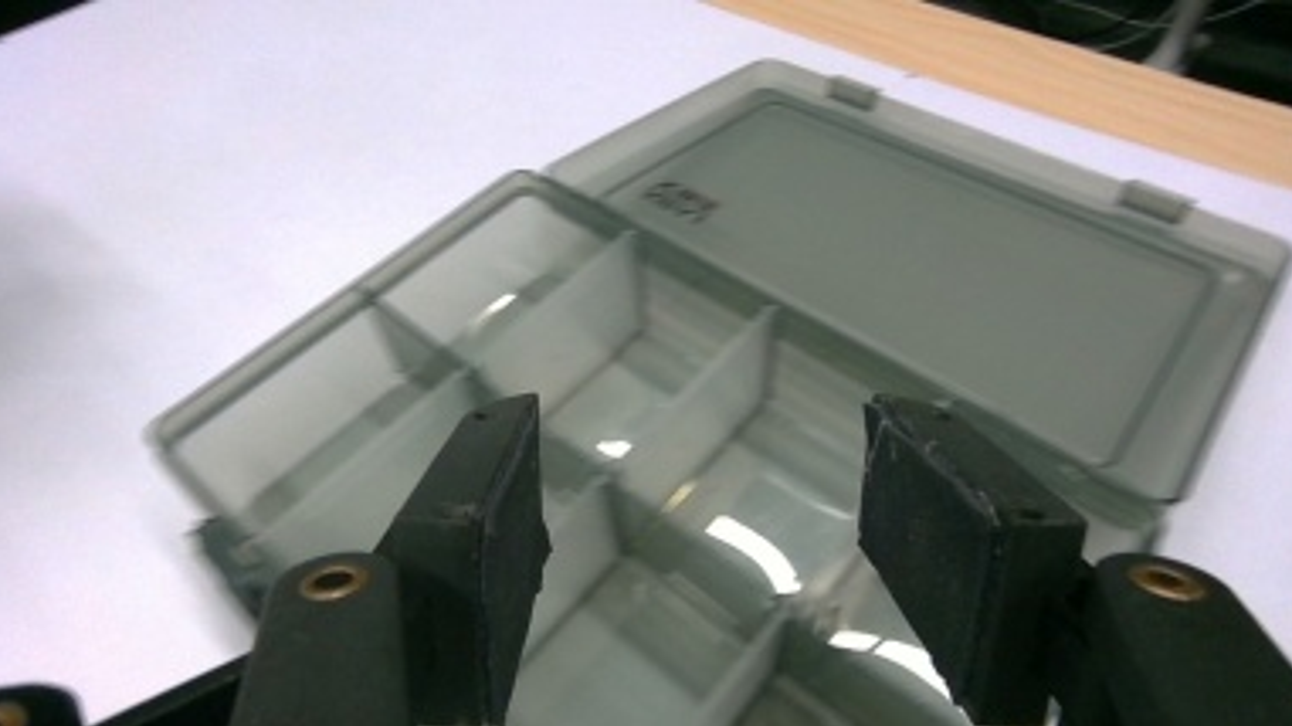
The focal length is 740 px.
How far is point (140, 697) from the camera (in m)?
0.184
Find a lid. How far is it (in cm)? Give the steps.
Pixel: (1046, 283)
Edge pixels: (656, 112), (1232, 378)
Size in the image = sqrt((1232 - 656)^2 + (378 - 112)^2) = 634 px
Physical size: about 20.8 cm
Depth = focal length * physical size / size in the image = 740 * 20.8 / 634 = 24.3 cm
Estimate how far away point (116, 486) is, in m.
0.222
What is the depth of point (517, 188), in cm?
23.0
